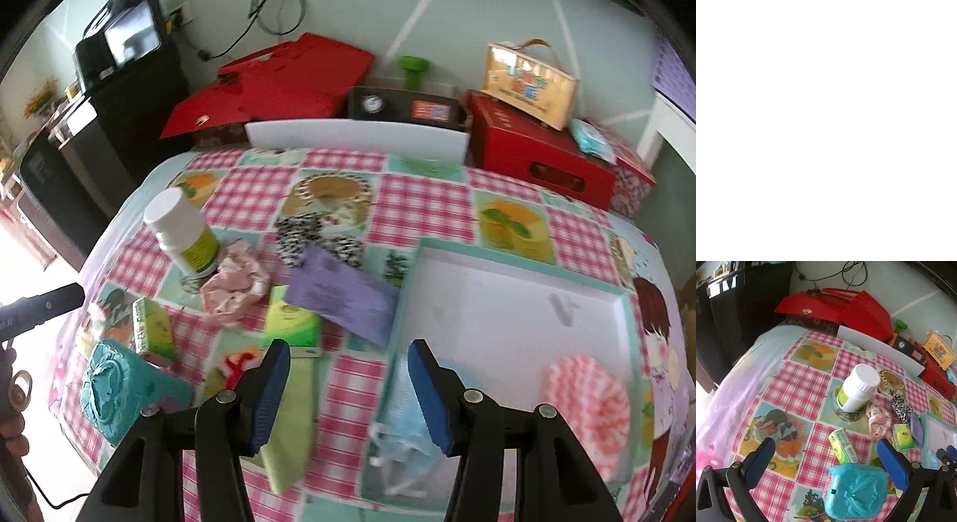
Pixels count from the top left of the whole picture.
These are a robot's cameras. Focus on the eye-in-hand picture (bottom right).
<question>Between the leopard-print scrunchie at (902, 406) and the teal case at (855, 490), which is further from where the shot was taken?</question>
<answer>The leopard-print scrunchie is farther.</answer>
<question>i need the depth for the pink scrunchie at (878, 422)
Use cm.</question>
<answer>It's about 22.8 centimeters away.</answer>
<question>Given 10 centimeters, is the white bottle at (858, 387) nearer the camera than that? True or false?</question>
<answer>false</answer>
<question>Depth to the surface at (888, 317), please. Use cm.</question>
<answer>The camera is 45.8 centimeters from the surface at (888, 317).</answer>
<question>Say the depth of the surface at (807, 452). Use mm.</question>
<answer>Estimated at 197 millimeters.</answer>
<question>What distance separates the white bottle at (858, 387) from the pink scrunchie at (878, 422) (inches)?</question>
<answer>Around 3.7 inches, point to point.</answer>
